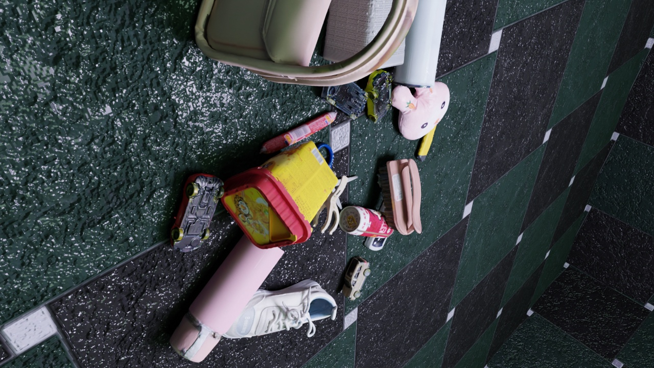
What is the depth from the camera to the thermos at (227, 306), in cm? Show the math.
Edge pixels: (276, 247), (190, 360)
Real span across the view ≈ 20.4 cm
Span in the image = √((276 − 190)² + (360 − 247)²) = 142 px
Focal length ≈ 470 px
Distance = focal length × real span / span in the image = 470 × 20.4 / 142 = 67.5 cm
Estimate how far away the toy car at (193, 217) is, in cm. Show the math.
Edge pixels: (209, 174), (183, 252)
Real span across the view ≈ 10.5 cm
Span in the image = √((209 − 183)² + (252 − 174)²) = 82 px
Distance = focal length × real span / span in the image = 470 × 10.5 / 82 = 60.2 cm
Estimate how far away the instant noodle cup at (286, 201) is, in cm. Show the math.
Edge pixels: (237, 224), (336, 175)
Real span across the view ≈ 14.9 cm
Span in the image = √((336 − 237)² + (224 − 175)²) = 110 px
Distance = focal length × real span / span in the image = 470 × 14.9 / 110 = 63.7 cm
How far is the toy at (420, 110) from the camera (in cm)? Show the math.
Edge pixels: (391, 100), (449, 100)
Real span across the view ≈ 10.7 cm
Span in the image = 449 − 391 = 58 px
Distance = focal length × real span / span in the image = 470 × 10.7 / 58 = 86.7 cm
